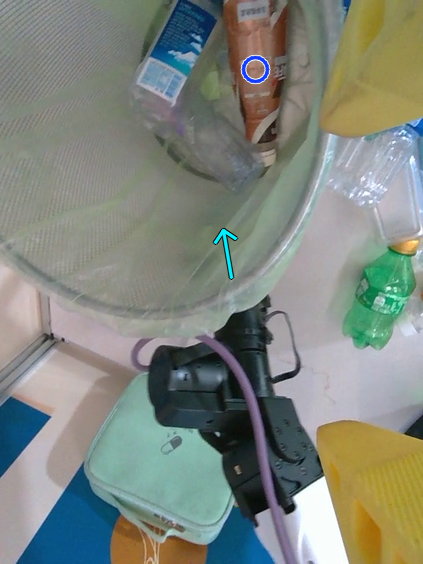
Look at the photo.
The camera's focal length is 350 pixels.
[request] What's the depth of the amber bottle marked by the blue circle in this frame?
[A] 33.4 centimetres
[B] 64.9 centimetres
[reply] A
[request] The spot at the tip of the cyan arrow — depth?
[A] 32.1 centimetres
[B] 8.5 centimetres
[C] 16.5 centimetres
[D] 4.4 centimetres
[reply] A
